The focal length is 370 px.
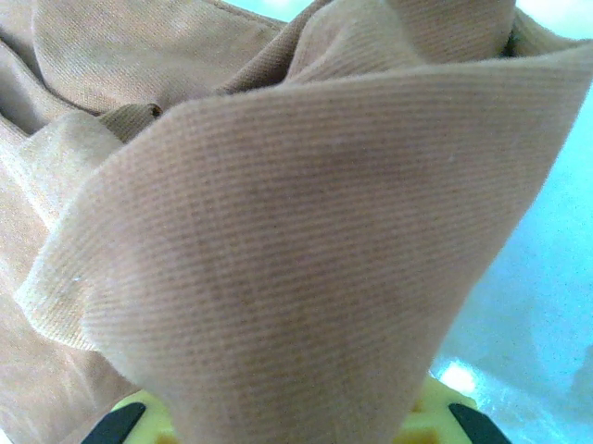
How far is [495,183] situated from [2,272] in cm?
20.5

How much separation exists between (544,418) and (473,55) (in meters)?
0.089

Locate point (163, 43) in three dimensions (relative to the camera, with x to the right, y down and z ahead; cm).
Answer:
(-4.5, -6.2, 12.3)

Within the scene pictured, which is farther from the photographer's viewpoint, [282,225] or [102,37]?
[102,37]

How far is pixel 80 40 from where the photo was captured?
13.3 cm

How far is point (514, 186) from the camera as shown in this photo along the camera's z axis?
0.067m

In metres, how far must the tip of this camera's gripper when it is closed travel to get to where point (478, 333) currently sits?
0.048

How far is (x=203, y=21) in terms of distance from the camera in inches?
4.66

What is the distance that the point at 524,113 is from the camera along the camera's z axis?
0.205ft

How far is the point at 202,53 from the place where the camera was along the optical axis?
0.387ft

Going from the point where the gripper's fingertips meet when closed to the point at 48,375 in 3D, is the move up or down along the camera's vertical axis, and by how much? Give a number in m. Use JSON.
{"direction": "down", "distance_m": 0.038}

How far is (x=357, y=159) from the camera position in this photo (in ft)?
0.191

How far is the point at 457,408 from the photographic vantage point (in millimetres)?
61

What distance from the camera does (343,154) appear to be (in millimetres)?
58

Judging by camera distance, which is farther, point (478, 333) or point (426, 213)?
point (478, 333)

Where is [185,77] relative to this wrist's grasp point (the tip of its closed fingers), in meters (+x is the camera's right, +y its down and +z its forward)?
(-0.036, -0.083, 0.024)

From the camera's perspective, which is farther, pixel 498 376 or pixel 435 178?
pixel 498 376

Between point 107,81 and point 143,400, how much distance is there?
0.110m

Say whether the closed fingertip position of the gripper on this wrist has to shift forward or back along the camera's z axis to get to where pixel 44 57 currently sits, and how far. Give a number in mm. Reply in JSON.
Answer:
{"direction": "forward", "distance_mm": 43}

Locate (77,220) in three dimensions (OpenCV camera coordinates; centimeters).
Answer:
(-3.8, -0.1, 6.3)

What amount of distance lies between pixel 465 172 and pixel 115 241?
0.061 m

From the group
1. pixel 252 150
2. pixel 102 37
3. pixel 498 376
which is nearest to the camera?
pixel 252 150

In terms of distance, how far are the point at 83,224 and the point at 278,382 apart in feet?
0.140

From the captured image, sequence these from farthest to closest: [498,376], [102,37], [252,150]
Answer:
[102,37] → [498,376] → [252,150]

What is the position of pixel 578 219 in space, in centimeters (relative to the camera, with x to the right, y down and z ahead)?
(6.3, -0.1, 8.1)

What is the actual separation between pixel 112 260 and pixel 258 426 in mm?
37

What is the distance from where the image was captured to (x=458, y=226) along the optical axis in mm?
64
